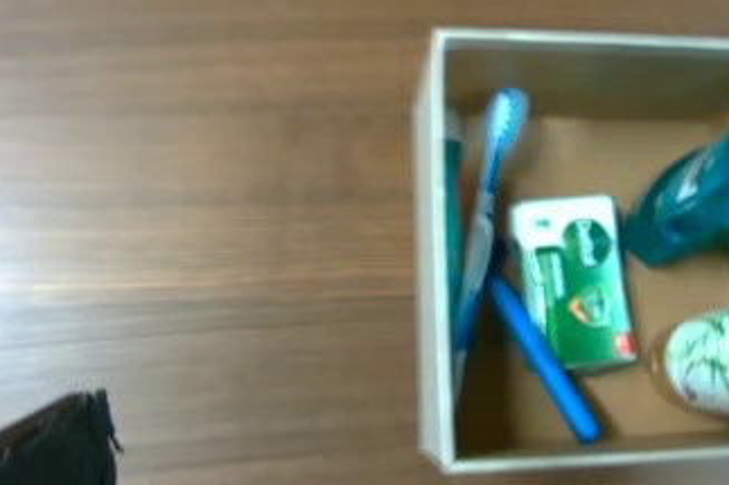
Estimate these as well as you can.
To be level with the toothbrush at pixel <504, 125>, the gripper must still advance 29cm.
Compared with the jaws, the toothbrush at pixel <504, 125> is off to the right.
